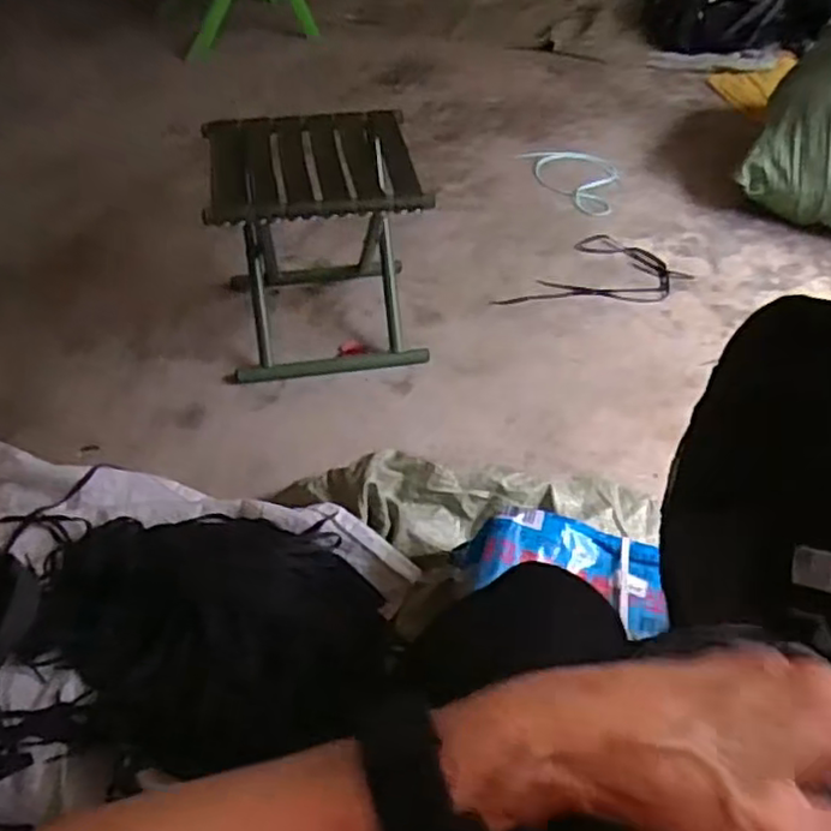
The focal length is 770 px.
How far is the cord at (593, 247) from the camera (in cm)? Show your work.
Edges: (492, 303), (693, 278)
Actual size ≈ 37.4 cm
Size in pixels = √((693 − 492)² + (303 − 278)²) = 203 px
Distance = focal length × actual size ÷ size in pixels = 770 × 37.4 ÷ 203 = 141.9 cm
